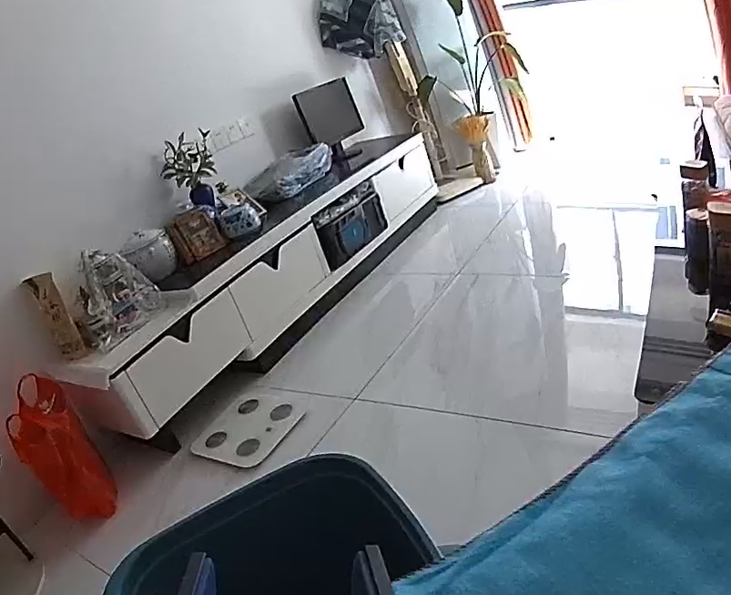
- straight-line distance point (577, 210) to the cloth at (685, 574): 2.55 m
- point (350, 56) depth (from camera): 2.93 m
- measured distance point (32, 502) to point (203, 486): 0.60 m
